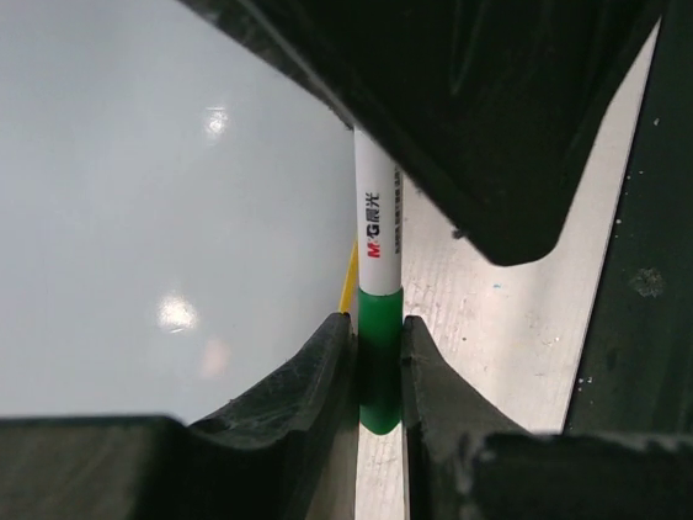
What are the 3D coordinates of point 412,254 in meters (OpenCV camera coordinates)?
(0.039, -0.003, 0.306)

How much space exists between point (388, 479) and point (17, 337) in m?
0.275

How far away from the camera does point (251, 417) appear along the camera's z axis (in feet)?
0.258

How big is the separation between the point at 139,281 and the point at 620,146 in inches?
12.04

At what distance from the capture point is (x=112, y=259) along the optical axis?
0.371 m

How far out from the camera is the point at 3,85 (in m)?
0.418

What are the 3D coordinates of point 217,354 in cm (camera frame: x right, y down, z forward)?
(-7.9, 5.8, 33.9)

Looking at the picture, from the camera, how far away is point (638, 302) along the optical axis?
265 millimetres

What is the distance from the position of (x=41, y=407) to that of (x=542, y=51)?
0.405 metres

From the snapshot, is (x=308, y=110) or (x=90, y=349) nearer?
(x=308, y=110)

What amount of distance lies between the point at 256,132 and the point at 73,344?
0.618 feet

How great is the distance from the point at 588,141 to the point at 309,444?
6.0 centimetres

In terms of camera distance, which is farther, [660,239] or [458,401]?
[660,239]

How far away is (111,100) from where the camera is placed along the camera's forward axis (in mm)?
385

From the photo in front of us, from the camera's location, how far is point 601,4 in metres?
0.066

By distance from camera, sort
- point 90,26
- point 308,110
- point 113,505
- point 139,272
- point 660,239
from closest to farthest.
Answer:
point 113,505, point 660,239, point 308,110, point 139,272, point 90,26

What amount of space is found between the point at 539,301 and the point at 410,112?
23.9 cm

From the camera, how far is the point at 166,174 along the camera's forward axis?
364mm

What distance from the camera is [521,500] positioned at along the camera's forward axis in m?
0.030

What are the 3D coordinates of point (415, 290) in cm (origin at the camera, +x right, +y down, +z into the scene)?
(4.0, 1.7, 30.4)

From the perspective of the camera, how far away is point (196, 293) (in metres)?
0.348

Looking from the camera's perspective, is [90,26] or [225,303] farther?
[90,26]

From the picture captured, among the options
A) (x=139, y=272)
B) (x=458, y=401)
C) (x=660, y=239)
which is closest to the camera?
(x=458, y=401)
